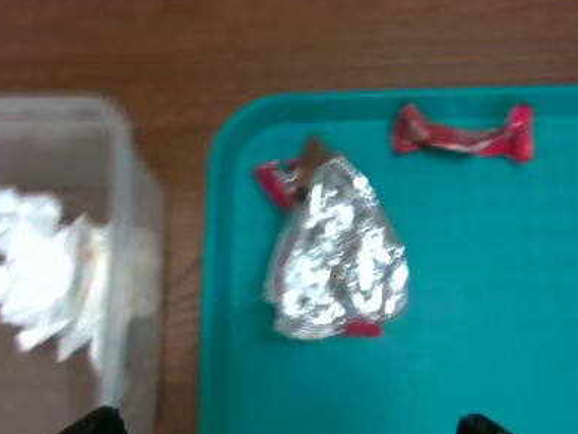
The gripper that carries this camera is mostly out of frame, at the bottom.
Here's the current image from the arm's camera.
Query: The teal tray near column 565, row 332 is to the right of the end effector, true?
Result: Yes.
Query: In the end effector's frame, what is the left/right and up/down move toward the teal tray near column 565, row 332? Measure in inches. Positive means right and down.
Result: (6.4, 3.6)
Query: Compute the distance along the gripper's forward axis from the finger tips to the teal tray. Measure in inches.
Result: 6.6
